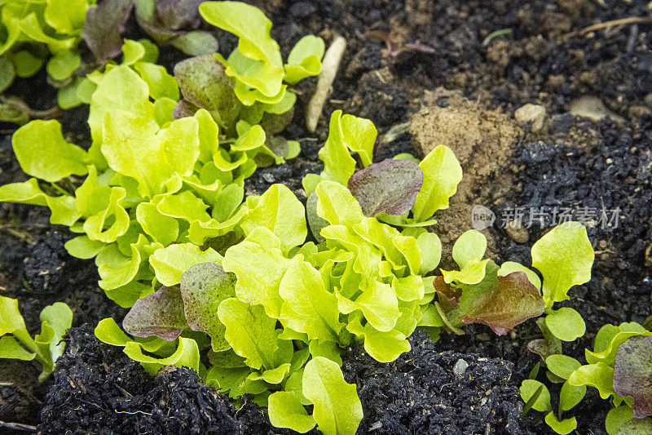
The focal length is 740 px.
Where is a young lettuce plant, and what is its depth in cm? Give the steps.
Position in the image: (299, 298)
Edge pixels: (138, 359), (433, 234)
Size in pixels = sqrt((433 - 138)^2 + (359 - 234)^2) = 320 px
True size ≈ 14.8 cm
Depth = focal length * true size / size in pixels = 740 * 14.8 / 320 = 34.2 cm
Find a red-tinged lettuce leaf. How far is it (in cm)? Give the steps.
Position in the image: (506, 304)
Edge pixels: (464, 322), (538, 290)
Size in pixels = sqrt((538 - 464)^2 + (322 - 290)^2) = 81 px
True size ≈ 3.8 cm
Depth = focal length * true size / size in pixels = 740 * 3.8 / 81 = 34.7 cm
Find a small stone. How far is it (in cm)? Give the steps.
Position in the image: (589, 108)
Edge pixels: (570, 104), (610, 113)
Size in pixels = sqrt((610 - 570)^2 + (113 - 104)^2) = 41 px
True size ≈ 2.4 cm
Depth = focal length * true size / size in pixels = 740 * 2.4 / 41 = 43.3 cm
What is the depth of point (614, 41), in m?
0.460
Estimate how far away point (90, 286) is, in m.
0.395
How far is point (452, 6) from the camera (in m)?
0.473
